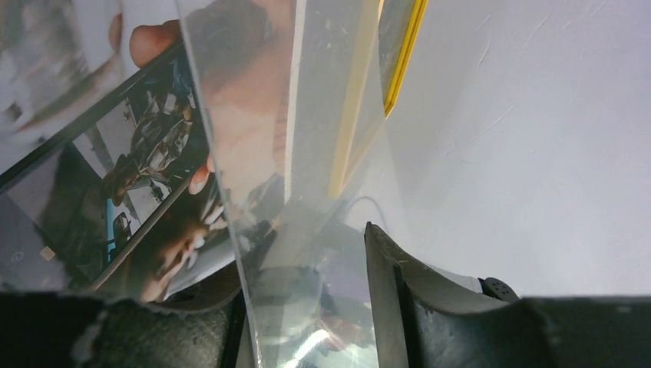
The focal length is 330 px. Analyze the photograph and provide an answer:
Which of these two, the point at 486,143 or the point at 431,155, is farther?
the point at 431,155

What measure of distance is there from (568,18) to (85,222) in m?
0.86

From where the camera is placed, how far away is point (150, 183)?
0.15m

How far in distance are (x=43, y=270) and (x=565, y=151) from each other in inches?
36.57

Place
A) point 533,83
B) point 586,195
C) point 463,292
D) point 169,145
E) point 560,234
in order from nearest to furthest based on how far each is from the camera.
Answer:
1. point 463,292
2. point 169,145
3. point 533,83
4. point 586,195
5. point 560,234

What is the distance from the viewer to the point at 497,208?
0.89 metres

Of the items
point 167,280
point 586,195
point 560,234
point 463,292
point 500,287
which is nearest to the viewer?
point 463,292

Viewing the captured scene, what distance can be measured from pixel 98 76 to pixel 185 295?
0.08 metres

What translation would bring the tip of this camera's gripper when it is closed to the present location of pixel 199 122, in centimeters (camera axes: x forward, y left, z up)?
(1.6, 6.3, 5.0)

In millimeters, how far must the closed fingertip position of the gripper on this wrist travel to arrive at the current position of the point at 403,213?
889

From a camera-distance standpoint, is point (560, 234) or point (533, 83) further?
point (560, 234)

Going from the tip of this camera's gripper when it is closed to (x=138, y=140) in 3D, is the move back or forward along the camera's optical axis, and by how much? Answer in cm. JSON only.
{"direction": "back", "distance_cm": 1.9}

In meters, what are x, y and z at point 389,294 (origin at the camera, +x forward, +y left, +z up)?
(0.083, -0.015, -0.027)

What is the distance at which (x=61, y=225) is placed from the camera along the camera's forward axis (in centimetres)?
11.0

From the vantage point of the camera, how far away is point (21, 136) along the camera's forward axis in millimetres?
88

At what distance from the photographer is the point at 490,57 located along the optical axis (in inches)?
29.31

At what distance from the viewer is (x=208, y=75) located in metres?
0.16

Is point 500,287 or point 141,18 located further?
point 500,287

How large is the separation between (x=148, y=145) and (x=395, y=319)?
0.12 meters

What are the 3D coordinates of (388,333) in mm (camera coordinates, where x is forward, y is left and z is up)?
(88, -15, -39)

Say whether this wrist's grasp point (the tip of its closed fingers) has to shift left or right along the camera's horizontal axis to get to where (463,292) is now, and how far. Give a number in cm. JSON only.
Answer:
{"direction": "right", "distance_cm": 3.1}

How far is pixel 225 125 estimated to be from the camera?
0.618 ft

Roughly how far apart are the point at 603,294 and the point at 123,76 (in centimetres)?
115.3

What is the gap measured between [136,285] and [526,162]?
87.6cm

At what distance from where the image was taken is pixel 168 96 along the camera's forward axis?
0.14m

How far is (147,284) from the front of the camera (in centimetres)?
17.4

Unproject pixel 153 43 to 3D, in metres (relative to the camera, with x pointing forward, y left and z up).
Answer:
(0.120, 0.064, 0.052)
